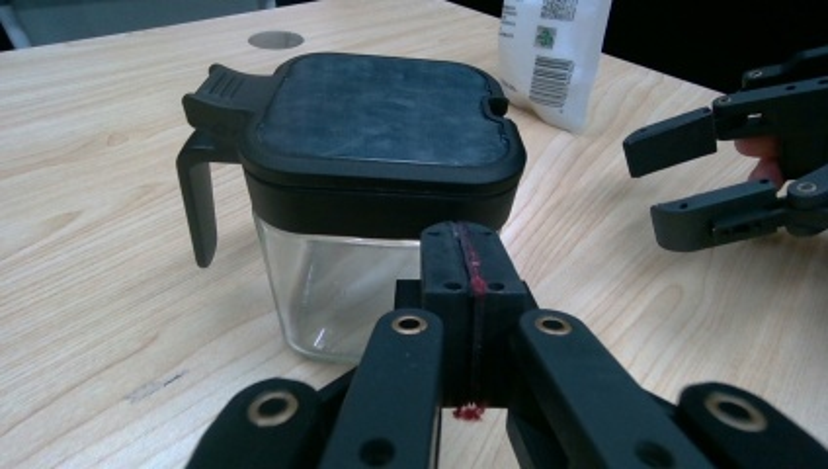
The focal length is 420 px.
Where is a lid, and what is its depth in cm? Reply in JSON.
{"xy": [370, 135], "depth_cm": 11.0}
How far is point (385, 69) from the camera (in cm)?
14.0
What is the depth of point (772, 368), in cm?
16.9
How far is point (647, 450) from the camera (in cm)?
4.7
